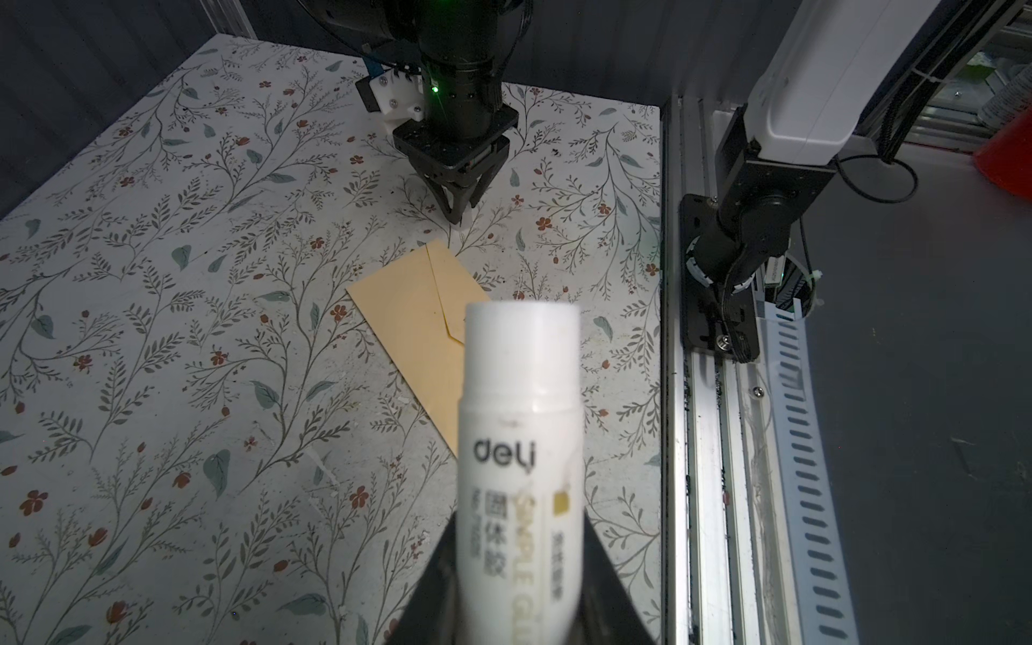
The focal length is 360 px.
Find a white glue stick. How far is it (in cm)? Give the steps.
Position in the image: (521, 415)
Edges: (458, 473), (582, 473)
Size in pixels = 582 - 458 = 124 px
True size ≈ 2.2 cm
Depth = focal length · true size / size in pixels = 360 · 2.2 / 124 = 6.4 cm
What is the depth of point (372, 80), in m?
0.33
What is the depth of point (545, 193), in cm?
44.3
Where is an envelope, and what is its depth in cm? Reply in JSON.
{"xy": [414, 299], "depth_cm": 36.0}
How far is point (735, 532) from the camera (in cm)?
28.3
